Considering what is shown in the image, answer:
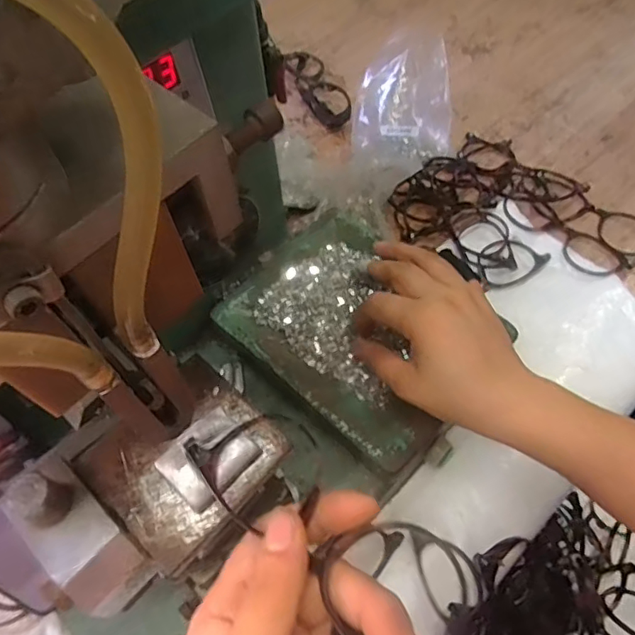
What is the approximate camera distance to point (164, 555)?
24.2 cm

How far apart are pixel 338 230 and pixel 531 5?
0.696 metres

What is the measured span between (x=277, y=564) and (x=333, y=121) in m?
0.607

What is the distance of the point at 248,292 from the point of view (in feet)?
1.520

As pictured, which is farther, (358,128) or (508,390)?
(358,128)

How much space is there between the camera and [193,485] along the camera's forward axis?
9.81 inches

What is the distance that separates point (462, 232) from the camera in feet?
1.870

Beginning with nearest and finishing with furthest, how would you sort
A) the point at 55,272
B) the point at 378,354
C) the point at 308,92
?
the point at 55,272, the point at 378,354, the point at 308,92

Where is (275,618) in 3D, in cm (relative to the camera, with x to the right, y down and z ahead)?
(-1.5, 10.4, 19.1)

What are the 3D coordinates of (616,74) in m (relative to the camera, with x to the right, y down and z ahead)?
(0.474, -0.386, 0.871)

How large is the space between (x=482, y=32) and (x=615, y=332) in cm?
56.5

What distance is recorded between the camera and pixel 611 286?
22.02 inches

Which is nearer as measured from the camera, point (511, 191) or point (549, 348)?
point (549, 348)

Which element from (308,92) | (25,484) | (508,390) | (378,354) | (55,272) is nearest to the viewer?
(55,272)

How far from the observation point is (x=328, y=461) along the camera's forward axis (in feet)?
1.363

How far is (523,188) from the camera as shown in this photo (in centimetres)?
63.4

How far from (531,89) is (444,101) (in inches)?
6.63

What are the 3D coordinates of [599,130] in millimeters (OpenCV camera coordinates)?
(388, -256, 756)

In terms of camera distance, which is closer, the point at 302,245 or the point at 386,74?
the point at 302,245

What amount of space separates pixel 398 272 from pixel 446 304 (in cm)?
4.7

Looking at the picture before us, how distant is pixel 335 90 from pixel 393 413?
489mm

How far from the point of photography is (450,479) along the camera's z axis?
16.95 inches

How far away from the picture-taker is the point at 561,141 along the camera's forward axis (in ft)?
2.379
